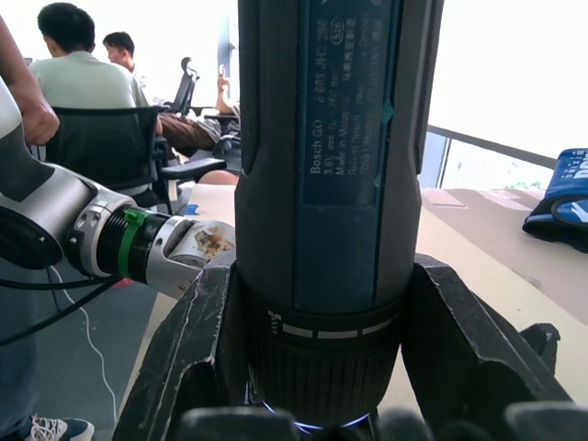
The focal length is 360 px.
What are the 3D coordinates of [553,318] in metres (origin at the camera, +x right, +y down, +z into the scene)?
(0.240, 0.094, 0.335)

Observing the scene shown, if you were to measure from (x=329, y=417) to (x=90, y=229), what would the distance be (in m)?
0.243

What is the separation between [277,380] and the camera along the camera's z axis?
81 millimetres

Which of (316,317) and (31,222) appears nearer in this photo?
(316,317)

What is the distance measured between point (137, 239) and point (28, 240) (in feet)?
0.228

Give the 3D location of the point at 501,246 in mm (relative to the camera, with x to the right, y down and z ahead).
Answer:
(278, 40, 486)

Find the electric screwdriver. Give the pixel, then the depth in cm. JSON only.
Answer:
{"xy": [331, 185], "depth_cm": 6.2}

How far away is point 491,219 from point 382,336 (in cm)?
59.1

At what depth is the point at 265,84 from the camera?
2.40 inches

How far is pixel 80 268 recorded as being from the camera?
0.910 ft

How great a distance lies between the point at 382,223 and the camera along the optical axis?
0.214ft

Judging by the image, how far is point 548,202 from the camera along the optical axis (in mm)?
554

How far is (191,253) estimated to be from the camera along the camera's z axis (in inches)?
10.26

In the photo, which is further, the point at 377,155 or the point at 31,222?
the point at 31,222

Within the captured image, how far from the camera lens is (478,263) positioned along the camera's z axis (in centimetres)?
43.4

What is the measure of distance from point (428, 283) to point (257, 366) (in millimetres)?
42

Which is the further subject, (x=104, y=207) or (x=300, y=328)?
(x=104, y=207)

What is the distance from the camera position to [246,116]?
6.5 cm
